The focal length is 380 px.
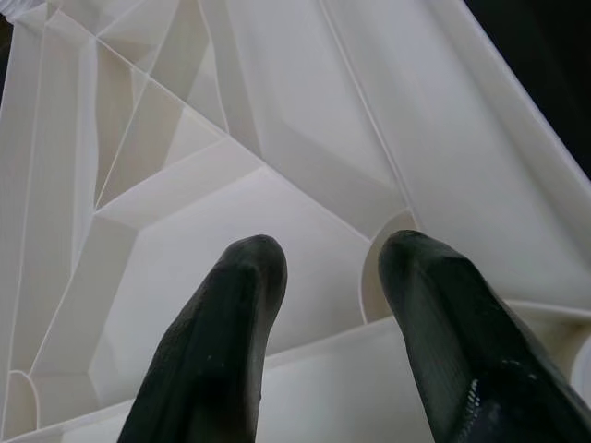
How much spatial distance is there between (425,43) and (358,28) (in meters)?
0.036

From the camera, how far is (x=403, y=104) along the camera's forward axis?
0.488 feet

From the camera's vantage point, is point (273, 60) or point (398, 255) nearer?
point (398, 255)

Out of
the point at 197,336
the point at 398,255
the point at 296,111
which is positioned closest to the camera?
the point at 197,336

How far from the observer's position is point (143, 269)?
18.2cm

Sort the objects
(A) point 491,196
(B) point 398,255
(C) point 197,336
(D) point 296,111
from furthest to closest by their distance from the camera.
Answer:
(D) point 296,111 → (A) point 491,196 → (B) point 398,255 → (C) point 197,336

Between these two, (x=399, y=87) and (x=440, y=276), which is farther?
(x=399, y=87)

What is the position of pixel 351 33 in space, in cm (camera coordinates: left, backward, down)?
(-2.4, -17.4, -8.6)

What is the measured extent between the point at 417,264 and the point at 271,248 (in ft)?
0.113

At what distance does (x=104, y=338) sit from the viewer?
17.7 centimetres

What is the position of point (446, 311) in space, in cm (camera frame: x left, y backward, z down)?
(-2.6, -6.5, 1.6)

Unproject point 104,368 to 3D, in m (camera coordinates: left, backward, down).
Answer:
(0.088, -0.171, 0.067)

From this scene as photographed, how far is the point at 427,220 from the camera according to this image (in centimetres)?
12.9

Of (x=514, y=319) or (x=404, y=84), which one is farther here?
(x=404, y=84)

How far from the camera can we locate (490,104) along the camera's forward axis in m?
0.132

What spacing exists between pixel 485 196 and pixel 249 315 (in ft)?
0.309

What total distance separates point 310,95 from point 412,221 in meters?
0.078

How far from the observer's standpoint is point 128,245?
191 mm

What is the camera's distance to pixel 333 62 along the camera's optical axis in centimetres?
17.4

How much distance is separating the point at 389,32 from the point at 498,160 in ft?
0.246

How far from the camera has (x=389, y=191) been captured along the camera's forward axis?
0.141 meters

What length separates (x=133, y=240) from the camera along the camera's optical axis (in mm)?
192

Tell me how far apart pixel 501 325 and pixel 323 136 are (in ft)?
0.385
